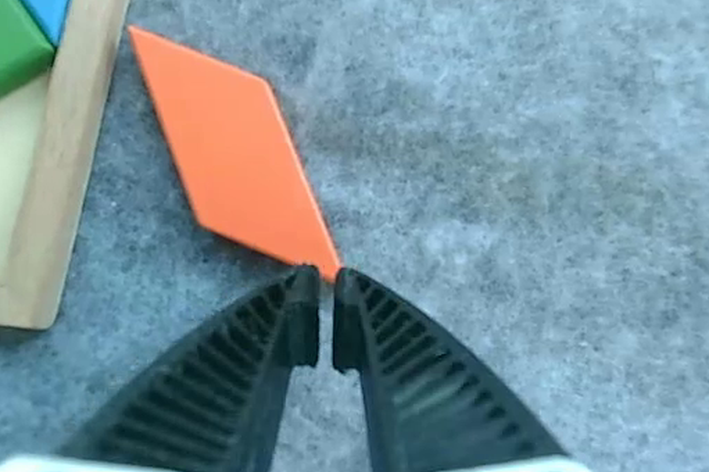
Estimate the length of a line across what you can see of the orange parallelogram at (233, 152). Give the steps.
Physical size ≈ 2.5 cm
Edge pixels: (179, 174), (289, 131)
Apparent size = sqrt((289 - 179)^2 + (174 - 131)^2) = 118 px
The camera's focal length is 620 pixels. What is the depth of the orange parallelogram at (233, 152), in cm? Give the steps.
Distance from the camera = focal length * physical size / apparent size = 620 * 2.5 / 118 = 13.1 cm
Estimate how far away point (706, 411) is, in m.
0.144
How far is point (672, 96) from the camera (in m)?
0.158
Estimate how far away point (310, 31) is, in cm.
15.3
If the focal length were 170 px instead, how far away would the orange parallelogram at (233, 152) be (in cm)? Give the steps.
Distance from the camera = focal length * physical size / apparent size = 170 * 2.5 / 118 = 3.6 cm
